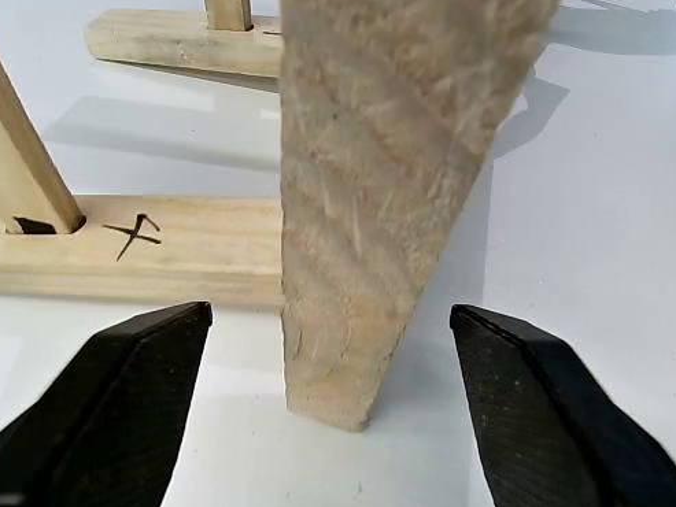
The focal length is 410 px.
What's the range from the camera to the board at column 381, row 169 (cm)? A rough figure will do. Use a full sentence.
The camera sees the board at column 381, row 169 at a depth of 7 centimeters.
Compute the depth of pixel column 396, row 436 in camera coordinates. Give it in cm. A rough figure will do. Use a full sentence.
Pixel column 396, row 436 is at a depth of 13 centimeters.
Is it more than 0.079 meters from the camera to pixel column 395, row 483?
yes
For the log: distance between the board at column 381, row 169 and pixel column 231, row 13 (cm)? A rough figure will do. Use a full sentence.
Measured point to point, the board at column 381, row 169 and pixel column 231, row 13 are 24 centimeters apart.
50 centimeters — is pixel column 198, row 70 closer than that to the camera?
yes
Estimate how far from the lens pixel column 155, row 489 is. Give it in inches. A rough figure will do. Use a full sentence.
Pixel column 155, row 489 is at a depth of 3 inches.
